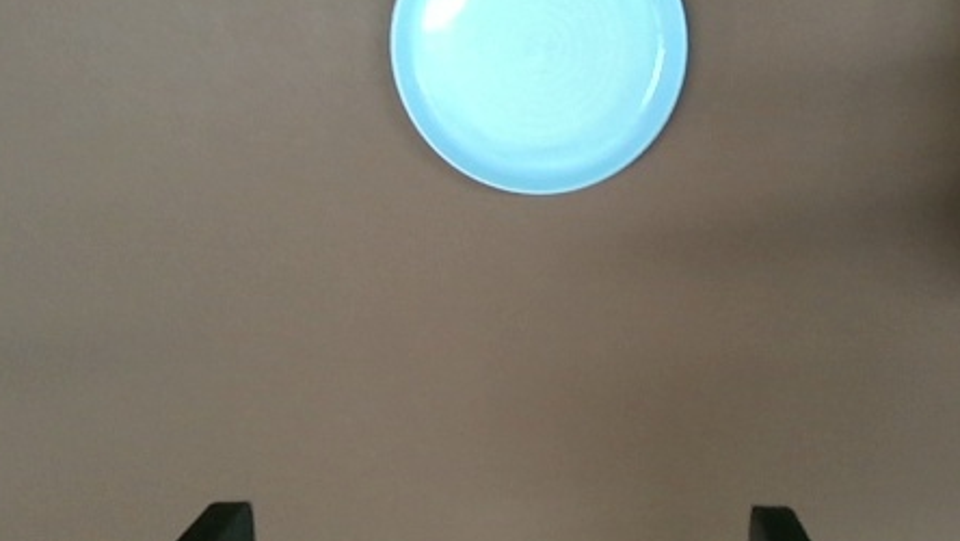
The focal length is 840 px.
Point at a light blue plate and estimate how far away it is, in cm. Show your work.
Pixel: (539, 40)
Edge pixels: (390, 43), (688, 43)
Size in pixels = 688 - 390 = 298 px
Actual size: about 18.8 cm
Distance from the camera = focal length * actual size / size in pixels = 840 * 18.8 / 298 = 53.0 cm
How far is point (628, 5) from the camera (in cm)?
52.9
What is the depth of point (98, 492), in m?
0.622
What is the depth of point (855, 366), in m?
0.596
